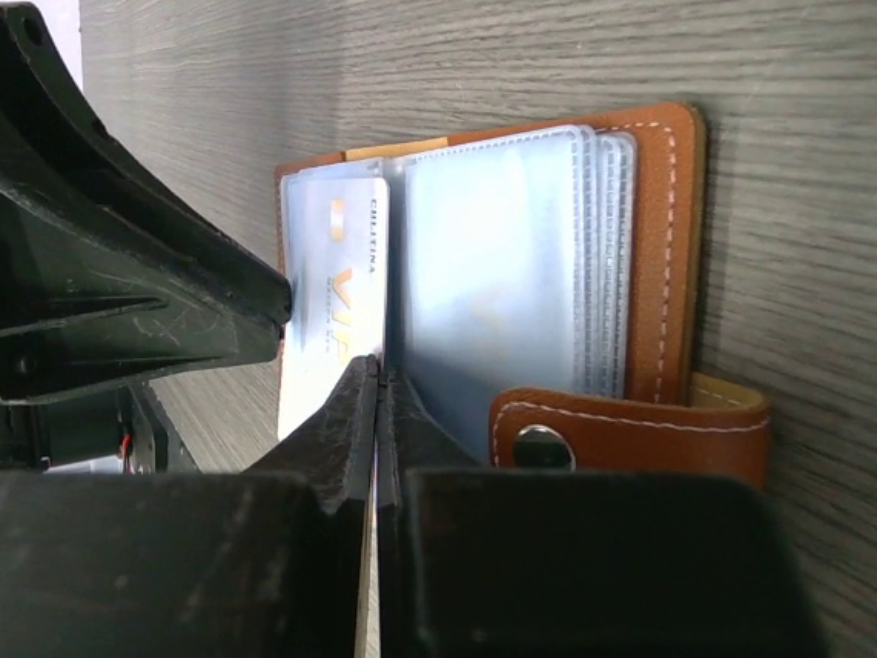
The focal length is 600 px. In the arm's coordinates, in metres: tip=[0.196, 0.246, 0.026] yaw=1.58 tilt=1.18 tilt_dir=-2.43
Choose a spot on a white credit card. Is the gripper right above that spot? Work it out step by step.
White credit card: at (335, 217)
Where the gripper would land: (423, 369)
Error right in the picture ≈ -0.026 m
Error up in the picture ≈ 0.040 m
Picture right, in the arm's axes = (cos(yaw), sin(yaw)) = (cos(1.58), sin(1.58)) = (-0.009, 1.000)
Picture up, in the arm's axes = (-sin(yaw), cos(yaw)) = (-1.000, -0.009)
Move = error right * picture right + error up * picture up = -0.026 * (-0.009, 1.000) + 0.040 * (-1.000, -0.009) = (-0.040, -0.026) m
Goal = tip + move = (0.196, 0.246) + (-0.040, -0.026) = (0.156, 0.220) m
Distance to move = sqrt((-0.040)^2 + (-0.026)^2) = 0.048 m
Lined up (within 0.02 m)? 0.048 >= 0.02, so no
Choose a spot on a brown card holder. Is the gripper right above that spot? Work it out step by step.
Brown card holder: at (684, 422)
Where the gripper would land: (423, 369)
Error right in the picture ≈ 0.080 m
Error up in the picture ≈ 0.008 m (measured parallel to the ground, though from here the point appears below the landing spot)
Picture right, in the arm's axes = (cos(yaw), sin(yaw)) = (cos(1.58), sin(1.58)) = (-0.009, 1.000)
Picture up, in the arm's axes = (-sin(yaw), cos(yaw)) = (-1.000, -0.009)
Move = error right * picture right + error up * picture up = 0.080 * (-0.009, 1.000) + 0.008 * (-1.000, -0.009) = (-0.009, 0.080) m
Goal = tip + move = (0.196, 0.246) + (-0.009, 0.080) = (0.187, 0.326) m
Distance to move = sqrt((-0.009)^2 + 0.080^2) = 0.081 m
Lined up (within 0.02 m)? 0.081 >= 0.02, so no
